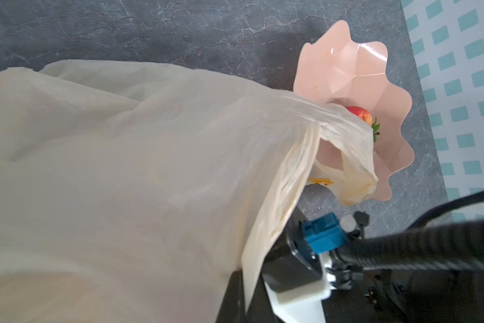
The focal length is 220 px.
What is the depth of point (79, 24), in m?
0.242
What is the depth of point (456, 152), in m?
0.541
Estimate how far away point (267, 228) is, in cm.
9.6
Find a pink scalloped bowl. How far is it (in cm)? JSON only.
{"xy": [340, 74], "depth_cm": 37.8}
